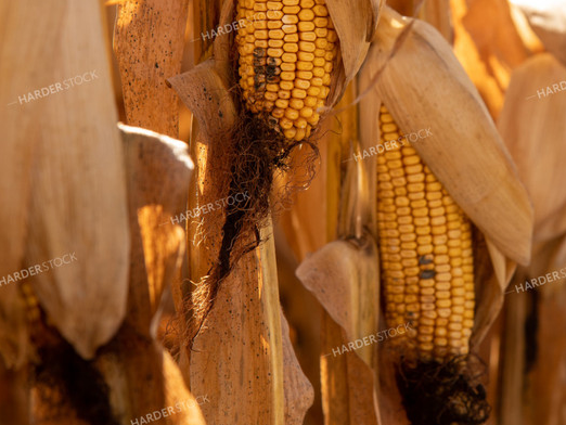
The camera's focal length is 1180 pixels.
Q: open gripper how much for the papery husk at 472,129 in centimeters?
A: 6.8cm
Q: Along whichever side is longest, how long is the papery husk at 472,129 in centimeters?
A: 15.6cm
